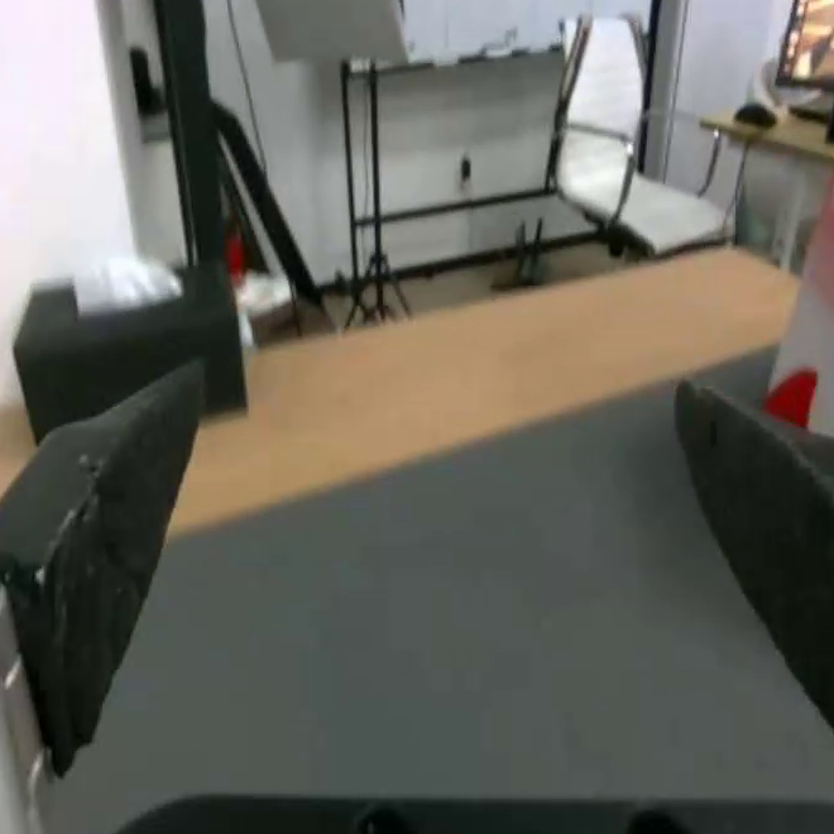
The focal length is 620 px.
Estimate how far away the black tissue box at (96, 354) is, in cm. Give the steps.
True span ~ 19.9 cm
Opposite edges: (17, 367), (239, 333)
Span in pixels = sqrt((239 - 17)**2 + (367 - 333)**2) = 225 px
Distance from the camera = focal length * true span / span in pixels = 620 * 19.9 / 225 = 54.8 cm
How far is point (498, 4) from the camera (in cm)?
295.5
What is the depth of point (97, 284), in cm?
62.2
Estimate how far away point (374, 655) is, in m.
0.39
